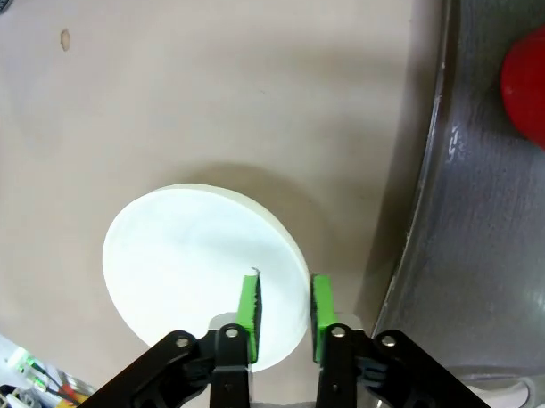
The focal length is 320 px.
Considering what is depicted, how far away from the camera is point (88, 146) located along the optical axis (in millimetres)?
189

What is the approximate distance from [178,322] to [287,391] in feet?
0.399

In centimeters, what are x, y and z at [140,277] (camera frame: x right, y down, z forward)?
(-7.0, 3.9, 16.0)

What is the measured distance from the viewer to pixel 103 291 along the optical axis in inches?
9.07

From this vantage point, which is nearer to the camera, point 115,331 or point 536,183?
point 536,183

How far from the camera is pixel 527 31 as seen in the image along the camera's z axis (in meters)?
0.119

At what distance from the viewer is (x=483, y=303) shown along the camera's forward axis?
0.577ft

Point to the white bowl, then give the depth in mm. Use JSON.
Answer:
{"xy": [198, 267], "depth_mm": 159}

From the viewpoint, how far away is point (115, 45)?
0.164 m

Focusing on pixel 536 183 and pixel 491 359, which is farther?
pixel 491 359

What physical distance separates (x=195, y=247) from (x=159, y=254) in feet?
0.067

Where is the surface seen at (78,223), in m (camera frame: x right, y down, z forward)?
(-0.145, 0.014, 0.212)

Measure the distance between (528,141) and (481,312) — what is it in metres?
0.116

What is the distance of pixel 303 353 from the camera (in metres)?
0.213

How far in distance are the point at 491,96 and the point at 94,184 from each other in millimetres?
247

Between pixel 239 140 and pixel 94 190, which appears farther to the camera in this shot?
pixel 94 190

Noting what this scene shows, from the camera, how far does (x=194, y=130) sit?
6.83 inches

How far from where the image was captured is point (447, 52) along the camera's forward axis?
13.5 cm
